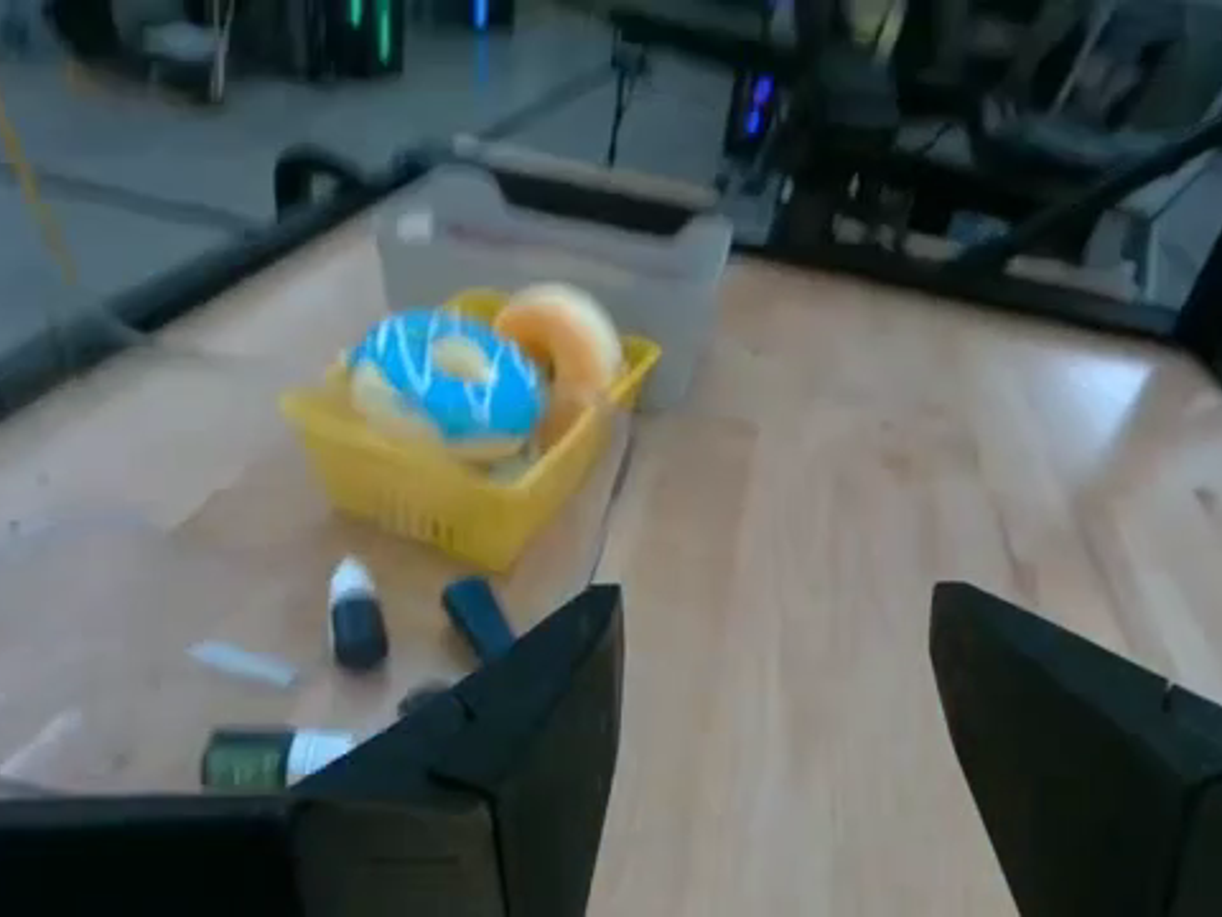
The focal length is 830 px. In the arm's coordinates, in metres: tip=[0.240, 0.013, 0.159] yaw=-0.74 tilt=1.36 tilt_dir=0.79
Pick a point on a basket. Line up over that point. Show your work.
Basket: pixel (451, 485)
Where the gripper would land: below the image
Gap right in the image ≈ -0.088 m
Gap up in the image ≈ 0.187 m
Image right, in the arm's axes = (cos(yaw), sin(yaw)) = (cos(-0.74), sin(-0.74)) = (0.738, -0.674)
Image up, in the arm's axes = (-sin(yaw), cos(yaw)) = (0.674, 0.738)
Move = gap right · image right + gap up · image up = -0.088 · (0.738, -0.674) + 0.187 · (0.674, 0.738) = (0.061, 0.197) m
Target = tip + move = (0.240, 0.013) + (0.061, 0.197) = (0.301, 0.210) m
Distance to move = √(0.061² + 0.197²) = 0.206 m
Lined up before moving (within 0.02 m)? 0.206 ≥ 0.02, so no
